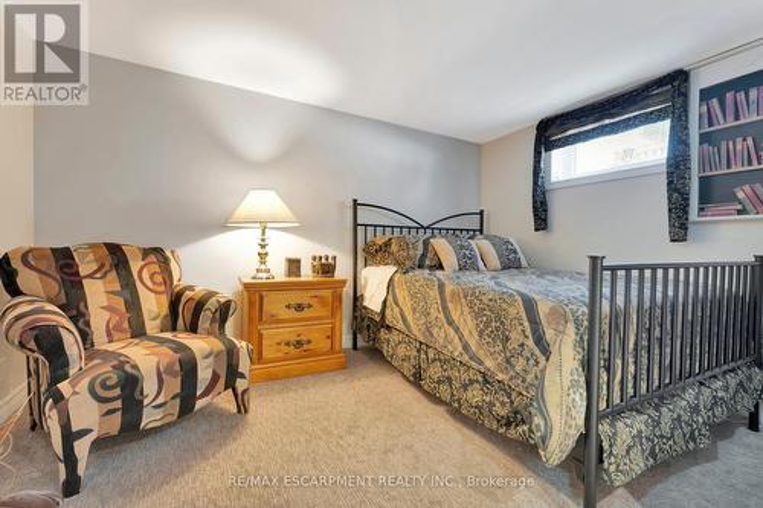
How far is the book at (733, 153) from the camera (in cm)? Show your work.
Edge pixels: (732, 140), (733, 169)
Physical size ≈ 17.5 cm
Size in pixels = √((733 − 732)² + (169 − 140)²) = 29 px
Focal length ≈ 350 px
Distance = focal length × physical size ÷ size in pixels = 350 × 17.5 ÷ 29 = 211.2 cm
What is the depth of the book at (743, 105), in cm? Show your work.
Edge pixels: (743, 90), (744, 120)
Physical size ≈ 18.3 cm
Size in pixels = √((744 − 743)² + (120 − 90)²) = 30 px
Distance = focal length × physical size ÷ size in pixels = 350 × 18.3 ÷ 30 = 213.5 cm
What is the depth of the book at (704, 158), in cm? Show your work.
Edge pixels: (703, 144), (702, 172)
Physical size ≈ 18.0 cm
Size in pixels = √((703 − 702)² + (172 − 144)²) = 28 px
Distance = focal length × physical size ÷ size in pixels = 350 × 18.0 ÷ 28 = 225.0 cm
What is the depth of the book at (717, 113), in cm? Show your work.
Edge pixels: (713, 98), (718, 126)
Physical size ≈ 18.1 cm
Size in pixels = √((718 − 713)² + (126 − 98)²) = 28 px
Distance = focal length × physical size ÷ size in pixels = 350 × 18.1 ÷ 28 = 226.3 cm
